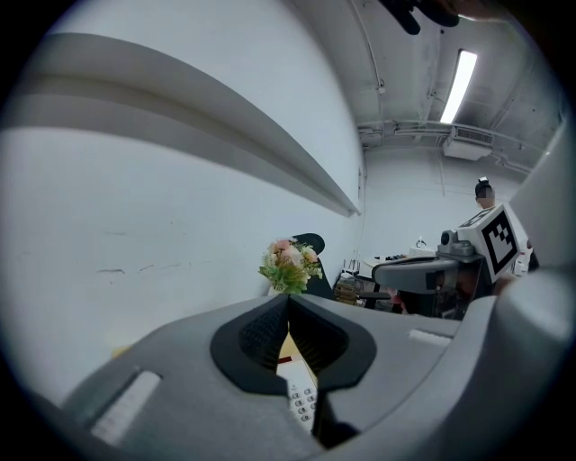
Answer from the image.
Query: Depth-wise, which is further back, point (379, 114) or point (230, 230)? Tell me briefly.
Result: Point (379, 114), by depth.
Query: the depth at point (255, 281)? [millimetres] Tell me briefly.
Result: Its depth is about 635 mm.
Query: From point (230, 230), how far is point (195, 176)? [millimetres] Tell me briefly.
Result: Approximately 230 mm.
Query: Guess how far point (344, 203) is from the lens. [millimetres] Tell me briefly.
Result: Point (344, 203) sits about 1831 mm away.
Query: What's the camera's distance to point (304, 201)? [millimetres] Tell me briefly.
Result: Roughly 956 mm.
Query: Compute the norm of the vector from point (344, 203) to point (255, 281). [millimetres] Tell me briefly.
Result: Estimated: 1662 mm.
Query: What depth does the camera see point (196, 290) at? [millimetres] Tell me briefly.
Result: Close to 400 mm.
